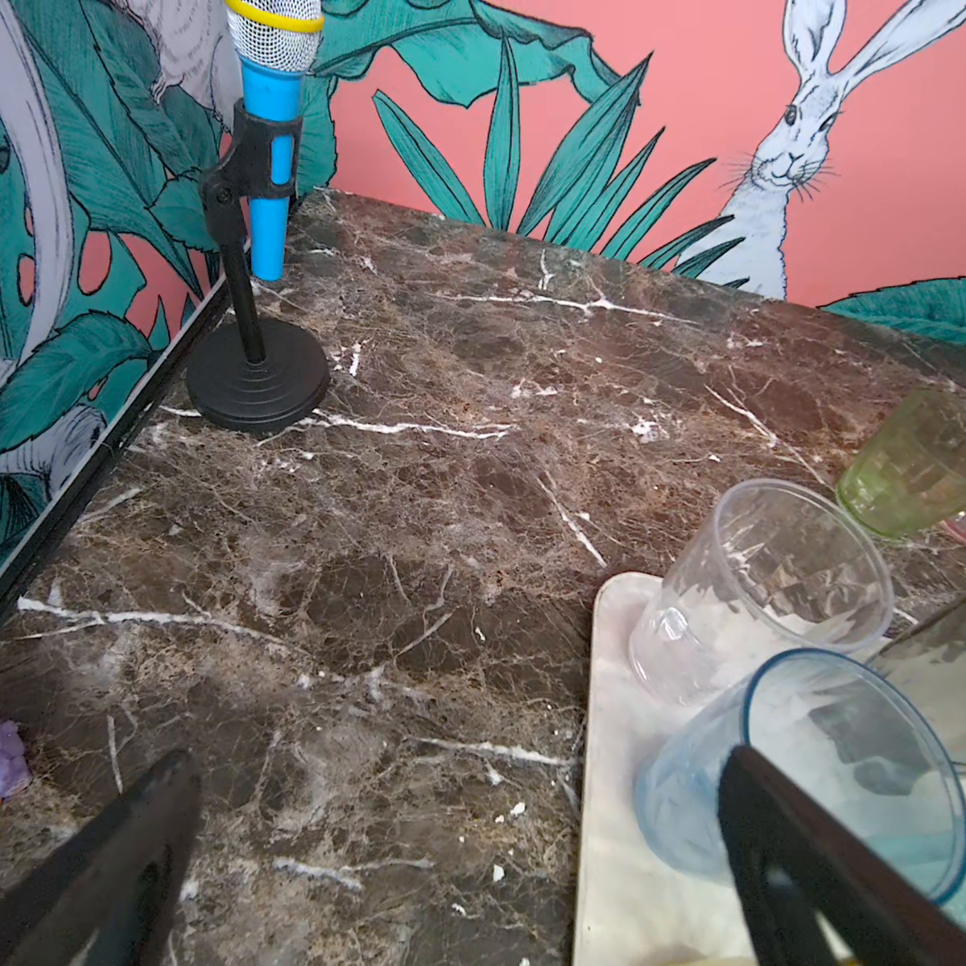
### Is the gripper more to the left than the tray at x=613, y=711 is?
yes

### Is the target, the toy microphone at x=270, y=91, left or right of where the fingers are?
I'm going with left.

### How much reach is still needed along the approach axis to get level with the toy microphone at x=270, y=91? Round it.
Estimated 31 centimetres.

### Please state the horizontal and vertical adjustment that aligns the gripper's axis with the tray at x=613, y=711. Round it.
Move 10 centimetres right and 19 centimetres down.

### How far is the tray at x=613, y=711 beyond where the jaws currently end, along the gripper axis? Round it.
About 18 centimetres.

